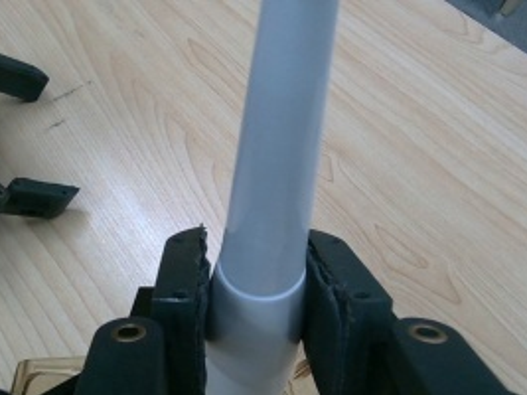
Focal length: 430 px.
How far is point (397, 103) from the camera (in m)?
0.29
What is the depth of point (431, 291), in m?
0.24
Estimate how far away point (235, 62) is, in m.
0.31
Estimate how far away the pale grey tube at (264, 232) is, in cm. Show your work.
Physical size ≈ 1.6 cm
Opposite edges: (225, 228), (307, 238)
Size in the image = √((307 − 225)² + (238 − 228)²) = 83 px
Distance from the camera = focal length × physical size / size in the image = 430 × 1.6 / 83 = 8.3 cm
